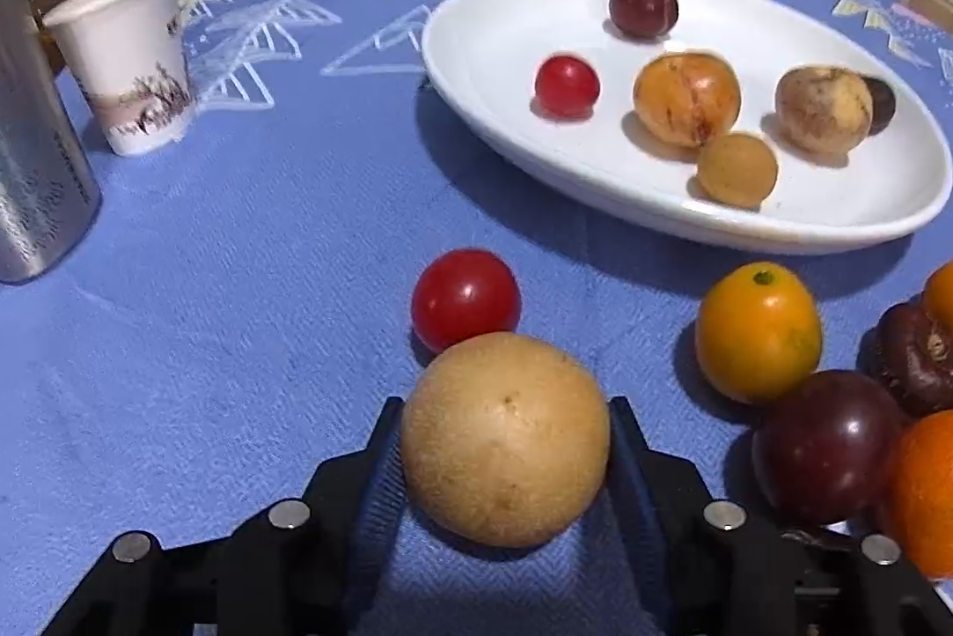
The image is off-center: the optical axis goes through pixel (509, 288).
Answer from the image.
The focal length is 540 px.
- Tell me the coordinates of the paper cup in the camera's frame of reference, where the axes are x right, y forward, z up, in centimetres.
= -16.8, 18.6, 10.0
